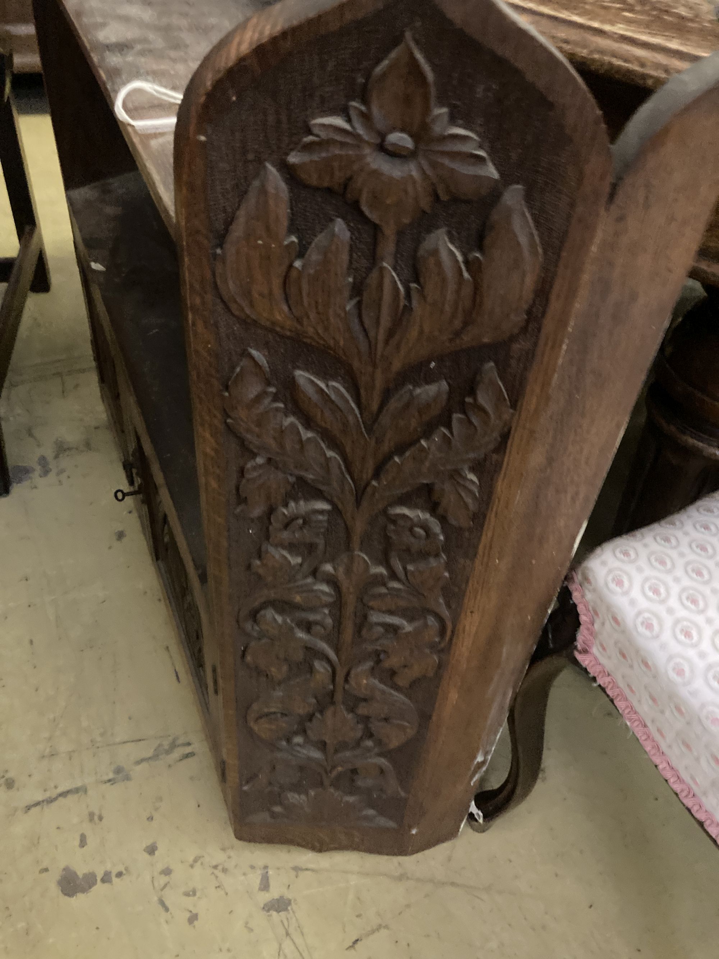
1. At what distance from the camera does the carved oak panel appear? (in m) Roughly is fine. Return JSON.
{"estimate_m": 0.80}
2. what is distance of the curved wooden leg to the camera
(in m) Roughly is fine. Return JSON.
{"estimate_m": 1.13}
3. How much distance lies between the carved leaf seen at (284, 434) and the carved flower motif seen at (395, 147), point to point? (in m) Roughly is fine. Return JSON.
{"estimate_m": 0.24}
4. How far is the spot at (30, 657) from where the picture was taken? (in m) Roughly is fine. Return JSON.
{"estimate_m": 1.47}
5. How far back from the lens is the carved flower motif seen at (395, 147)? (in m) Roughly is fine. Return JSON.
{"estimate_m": 0.65}
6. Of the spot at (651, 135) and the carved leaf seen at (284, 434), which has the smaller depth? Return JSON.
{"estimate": "spot at (651, 135)"}
